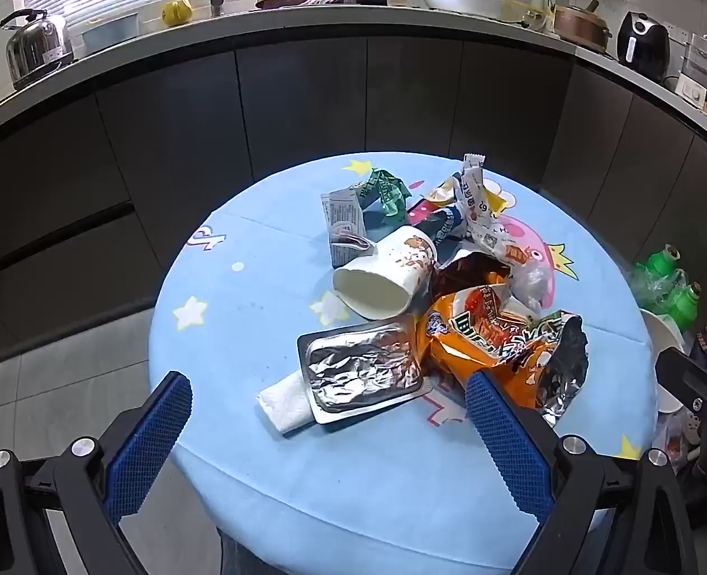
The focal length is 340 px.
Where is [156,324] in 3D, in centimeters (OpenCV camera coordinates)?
(-18.8, 3.7, 29.1)

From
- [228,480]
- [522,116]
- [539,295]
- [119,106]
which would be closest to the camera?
[228,480]

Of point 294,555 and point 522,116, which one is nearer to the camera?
point 294,555

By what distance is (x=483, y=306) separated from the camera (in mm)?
286

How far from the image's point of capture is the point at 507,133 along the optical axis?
3.792ft

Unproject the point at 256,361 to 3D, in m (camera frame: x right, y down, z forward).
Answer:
(-0.080, 0.061, 0.273)

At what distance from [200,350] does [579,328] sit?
30.8cm

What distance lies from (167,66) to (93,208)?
40.9 cm

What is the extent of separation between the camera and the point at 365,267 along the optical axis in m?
0.280

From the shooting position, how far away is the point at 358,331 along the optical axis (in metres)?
0.259

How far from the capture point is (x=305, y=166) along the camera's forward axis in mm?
489

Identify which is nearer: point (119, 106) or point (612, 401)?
point (612, 401)

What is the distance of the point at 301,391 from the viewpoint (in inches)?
9.54

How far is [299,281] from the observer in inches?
13.21

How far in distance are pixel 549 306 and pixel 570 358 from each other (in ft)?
0.374

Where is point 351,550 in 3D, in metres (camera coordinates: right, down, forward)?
(0.002, 0.170, 0.175)

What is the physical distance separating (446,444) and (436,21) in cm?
99.7

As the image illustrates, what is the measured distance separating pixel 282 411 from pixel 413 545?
0.438 ft

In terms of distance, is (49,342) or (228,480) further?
(49,342)

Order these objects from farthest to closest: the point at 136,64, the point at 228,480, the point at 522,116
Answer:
1. the point at 522,116
2. the point at 136,64
3. the point at 228,480

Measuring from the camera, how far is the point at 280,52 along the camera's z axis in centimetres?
65.0

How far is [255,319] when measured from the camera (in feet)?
0.993

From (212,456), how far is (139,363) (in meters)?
0.863
